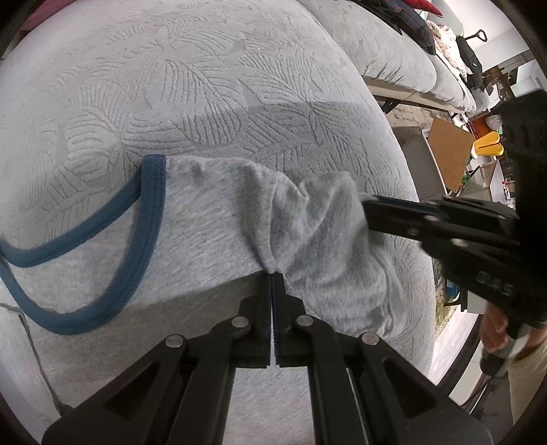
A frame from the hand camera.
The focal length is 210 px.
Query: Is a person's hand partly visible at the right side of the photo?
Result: Yes, it is.
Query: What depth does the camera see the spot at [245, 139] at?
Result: 14.7 centimetres
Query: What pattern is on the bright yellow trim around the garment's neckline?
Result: The trim is blue, not yellow.
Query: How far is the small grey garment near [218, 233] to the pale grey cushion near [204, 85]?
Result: 12.8 centimetres
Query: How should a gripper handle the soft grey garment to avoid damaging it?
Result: Pinch a fold gently and lift slowly.
